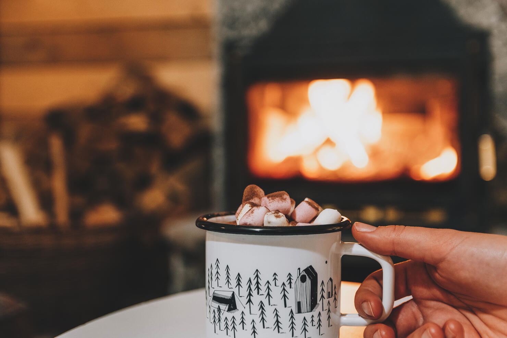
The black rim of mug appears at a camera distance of 0.310 meters.
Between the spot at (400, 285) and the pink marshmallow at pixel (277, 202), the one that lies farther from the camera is the spot at (400, 285).
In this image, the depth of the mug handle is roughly 0.342 meters.
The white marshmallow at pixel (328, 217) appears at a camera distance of 0.332 meters.
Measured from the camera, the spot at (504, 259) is 0.354 meters away.
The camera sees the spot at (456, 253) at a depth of 0.357 meters.
